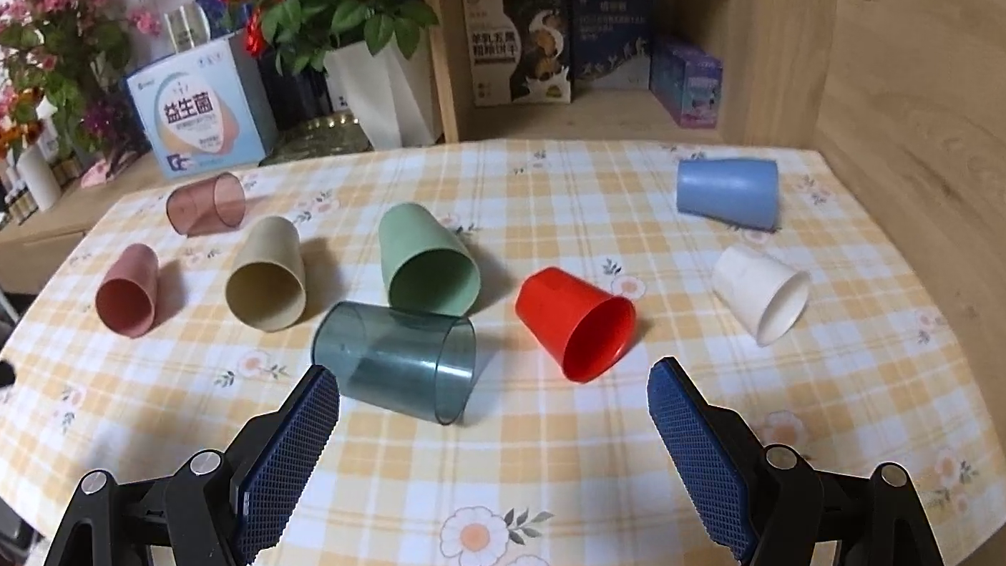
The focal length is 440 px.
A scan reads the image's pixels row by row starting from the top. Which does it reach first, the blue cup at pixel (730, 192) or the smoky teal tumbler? the blue cup
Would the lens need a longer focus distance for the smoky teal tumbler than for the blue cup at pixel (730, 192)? no
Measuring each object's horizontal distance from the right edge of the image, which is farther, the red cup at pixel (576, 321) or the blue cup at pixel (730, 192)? the red cup
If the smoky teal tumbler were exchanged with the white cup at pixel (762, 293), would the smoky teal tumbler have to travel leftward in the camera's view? no
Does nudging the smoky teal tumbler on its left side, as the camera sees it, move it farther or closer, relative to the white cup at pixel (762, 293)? closer
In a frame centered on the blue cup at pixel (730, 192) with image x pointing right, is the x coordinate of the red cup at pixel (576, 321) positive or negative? negative
